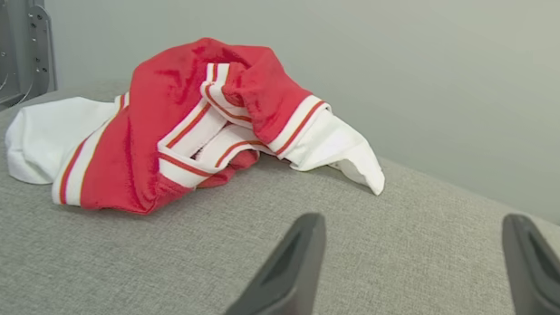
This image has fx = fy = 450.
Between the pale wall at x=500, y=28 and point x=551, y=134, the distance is 17.6cm.
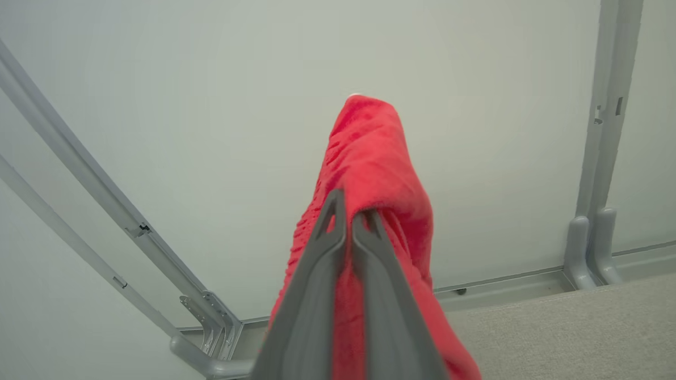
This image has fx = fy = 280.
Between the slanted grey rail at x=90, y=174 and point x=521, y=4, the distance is 78.4cm.
